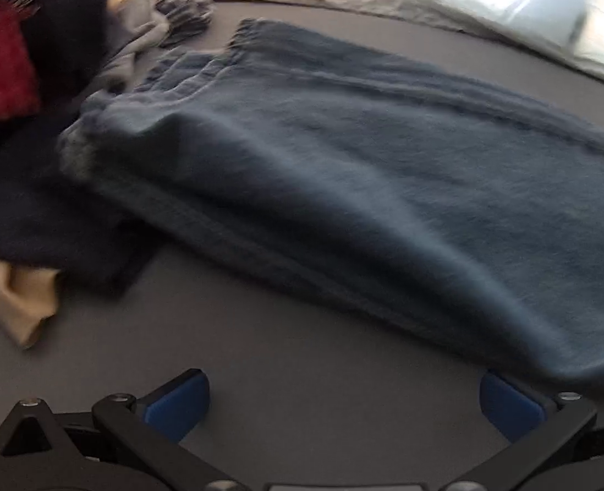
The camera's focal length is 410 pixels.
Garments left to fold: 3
- How far back from the lens is the surface at 115,296? Reply in plain English.
- From the lens, the surface at 115,296 is about 17.7 centimeters away.
- Is the grey table at 290,349 nearer to the camera than the surface at 43,168, or the other way round? Reply in plain English.
- Of the two, the surface at 43,168 and the grey table at 290,349, the one nearest the camera is the grey table at 290,349.
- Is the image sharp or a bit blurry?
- A bit blurry
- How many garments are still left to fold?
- There are 3 garments left to fold.
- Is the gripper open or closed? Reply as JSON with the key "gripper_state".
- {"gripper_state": "open"}
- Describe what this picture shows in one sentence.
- A gripper with blue-padded fingers faces a blue denim garment lying on a grey surface, with a pile of other fabric items to the left.
